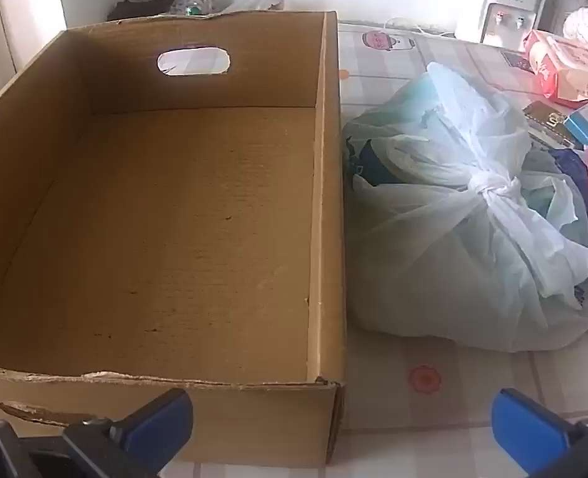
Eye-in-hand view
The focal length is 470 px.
<question>What is the Euclidean distance between the surface at (224, 6) and the surface at (555, 277)? Round it.</question>
<answer>187 cm</answer>
<question>Work out how far the surface at (244, 116) is from the camera's viewpoint. Round it.</question>
<answer>48 cm</answer>
<question>What depth does the camera see the surface at (555, 277) at? Round it.</question>
<answer>26 cm</answer>
<question>Depth estimate for the surface at (224, 6), please. Round it.</question>
<answer>177 cm</answer>
<question>Estimate depth: the surface at (49, 312). Round it.</question>
<answer>32 cm</answer>
<question>What's the distance to the surface at (162, 212) from the camera position? Round it.</question>
<answer>38 cm</answer>
<question>What depth does the camera see the surface at (179, 270) at? Round it.</question>
<answer>34 cm</answer>
